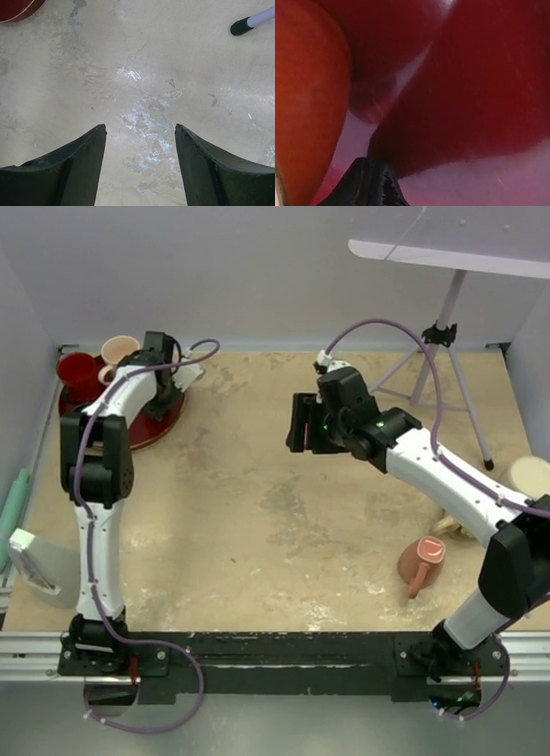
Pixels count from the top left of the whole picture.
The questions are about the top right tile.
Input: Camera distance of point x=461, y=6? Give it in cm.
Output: Looks like 10.8 cm.
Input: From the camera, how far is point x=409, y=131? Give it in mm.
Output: I'd say 136 mm.
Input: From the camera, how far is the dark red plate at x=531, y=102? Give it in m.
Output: 0.115 m, roughly.
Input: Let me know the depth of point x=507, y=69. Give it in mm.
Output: Looks like 113 mm.
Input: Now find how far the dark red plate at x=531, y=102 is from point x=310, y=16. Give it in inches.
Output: It comes to 2.4 in.
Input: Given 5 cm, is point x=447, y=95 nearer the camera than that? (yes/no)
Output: No
